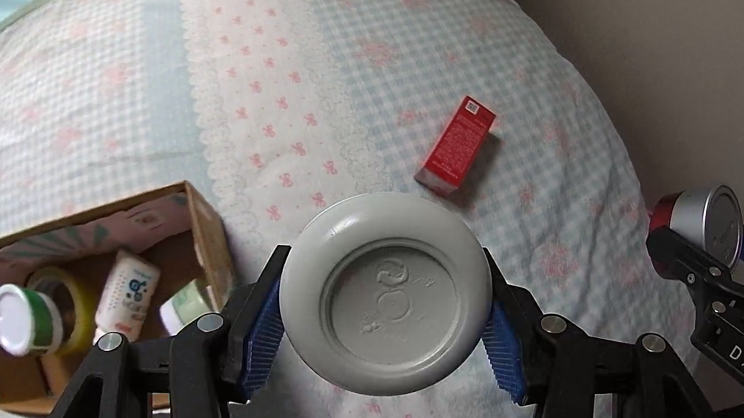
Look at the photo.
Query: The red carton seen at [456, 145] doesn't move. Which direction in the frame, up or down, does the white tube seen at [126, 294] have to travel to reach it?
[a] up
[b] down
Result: a
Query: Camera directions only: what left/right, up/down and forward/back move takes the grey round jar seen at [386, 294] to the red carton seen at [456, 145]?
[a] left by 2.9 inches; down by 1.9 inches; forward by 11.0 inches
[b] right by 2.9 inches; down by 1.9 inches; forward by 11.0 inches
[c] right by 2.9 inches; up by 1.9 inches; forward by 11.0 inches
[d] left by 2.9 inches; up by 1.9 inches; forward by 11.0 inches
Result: c
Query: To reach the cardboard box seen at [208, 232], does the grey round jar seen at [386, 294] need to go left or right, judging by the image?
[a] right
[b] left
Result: b
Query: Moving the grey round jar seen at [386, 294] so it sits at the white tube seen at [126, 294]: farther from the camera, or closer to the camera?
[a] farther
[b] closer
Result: a
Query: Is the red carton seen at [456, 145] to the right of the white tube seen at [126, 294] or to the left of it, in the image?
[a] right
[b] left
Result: a
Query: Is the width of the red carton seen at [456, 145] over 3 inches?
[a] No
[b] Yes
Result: a
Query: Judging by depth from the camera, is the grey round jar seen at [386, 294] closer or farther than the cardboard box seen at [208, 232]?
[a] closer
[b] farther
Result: a
